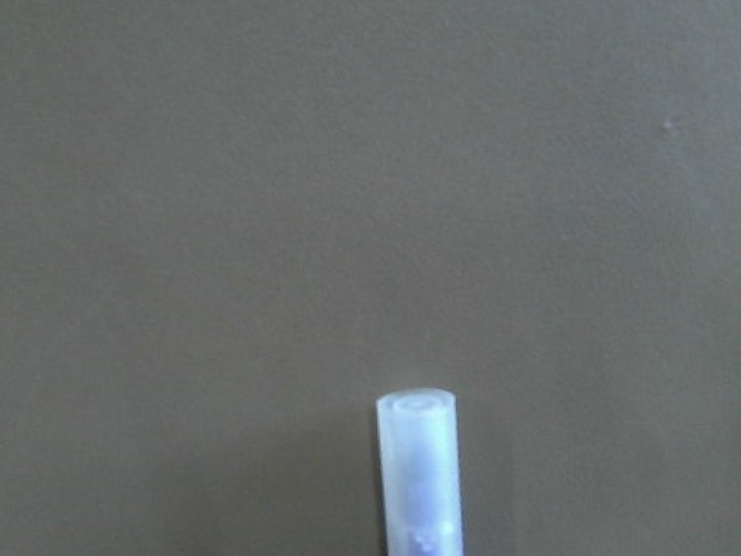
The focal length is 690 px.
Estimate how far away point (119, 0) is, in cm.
12.5
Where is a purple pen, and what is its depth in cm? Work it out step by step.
Location: (416, 418)
Edge pixels: (386, 537), (460, 532)
Size in the image = √((460 − 386)² + (537 − 532)²) = 74 px
Real size ≈ 1.5 cm
Distance from the camera = focal length × real size / size in the image = 690 × 1.5 / 74 = 14.0 cm
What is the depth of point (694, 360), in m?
0.148
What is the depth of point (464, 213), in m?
0.137
